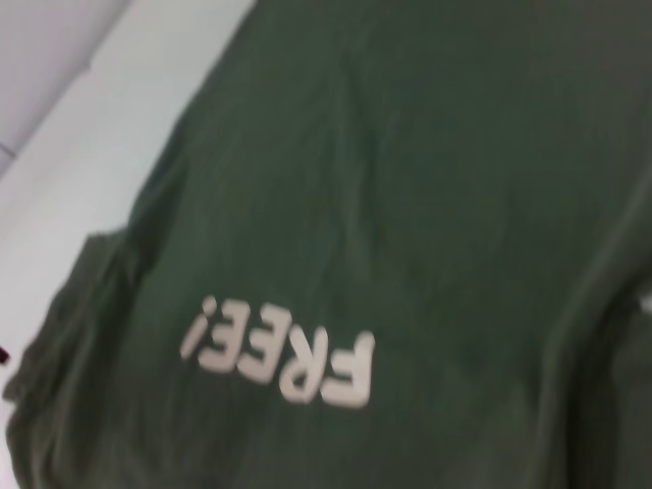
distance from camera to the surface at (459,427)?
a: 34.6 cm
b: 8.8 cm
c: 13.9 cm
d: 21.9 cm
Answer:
a
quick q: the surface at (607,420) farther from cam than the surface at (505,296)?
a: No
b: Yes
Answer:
a
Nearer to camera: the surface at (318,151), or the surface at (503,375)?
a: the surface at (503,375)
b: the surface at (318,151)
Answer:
a
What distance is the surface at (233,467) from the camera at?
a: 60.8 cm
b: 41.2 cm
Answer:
b
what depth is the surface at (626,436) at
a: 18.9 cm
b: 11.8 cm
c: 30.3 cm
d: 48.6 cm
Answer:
c
